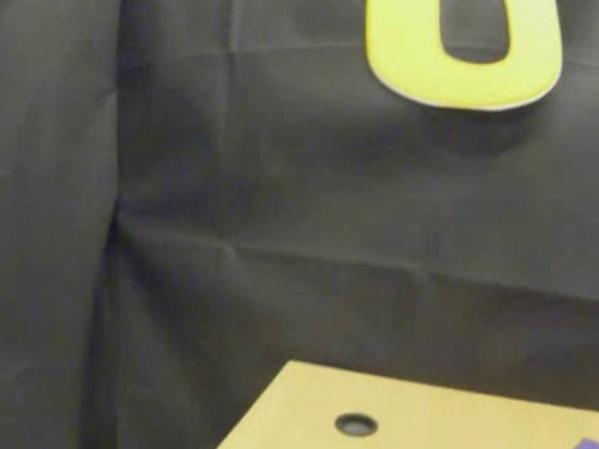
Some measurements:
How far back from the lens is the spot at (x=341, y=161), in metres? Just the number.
0.830
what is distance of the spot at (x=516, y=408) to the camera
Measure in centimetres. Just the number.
65.5
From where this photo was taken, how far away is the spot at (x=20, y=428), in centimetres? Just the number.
69.3
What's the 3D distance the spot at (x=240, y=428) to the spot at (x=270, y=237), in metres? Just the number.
0.414
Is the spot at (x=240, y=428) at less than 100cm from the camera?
Yes
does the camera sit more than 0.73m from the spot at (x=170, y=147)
Yes
